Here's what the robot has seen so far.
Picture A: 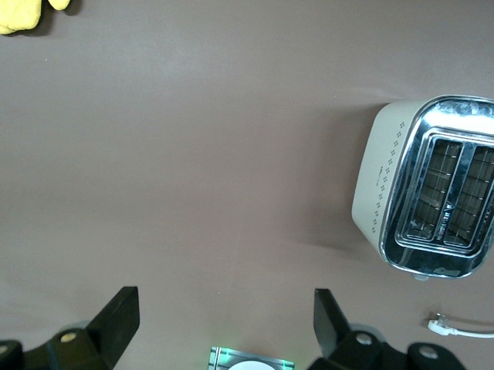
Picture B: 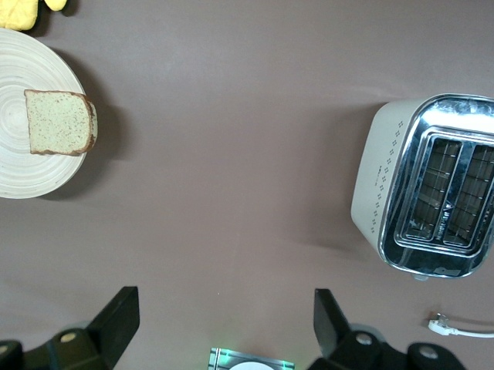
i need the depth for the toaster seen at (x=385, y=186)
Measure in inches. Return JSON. {"result_in": 16.9}
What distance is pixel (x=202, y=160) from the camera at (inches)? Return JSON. {"result_in": 23.3}
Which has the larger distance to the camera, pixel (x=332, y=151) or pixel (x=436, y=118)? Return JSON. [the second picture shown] {"result": "pixel (x=332, y=151)"}
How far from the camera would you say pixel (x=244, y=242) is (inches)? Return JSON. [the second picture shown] {"result_in": 24.5}
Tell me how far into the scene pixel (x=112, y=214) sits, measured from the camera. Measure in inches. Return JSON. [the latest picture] {"result_in": 24.9}
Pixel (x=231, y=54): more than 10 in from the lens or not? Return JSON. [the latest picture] {"result": true}
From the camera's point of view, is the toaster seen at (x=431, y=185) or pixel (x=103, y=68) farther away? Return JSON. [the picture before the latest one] {"result": "pixel (x=103, y=68)"}
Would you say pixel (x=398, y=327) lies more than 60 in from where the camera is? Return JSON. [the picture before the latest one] {"result": false}
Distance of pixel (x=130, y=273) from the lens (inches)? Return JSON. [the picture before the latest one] {"result_in": 26.0}
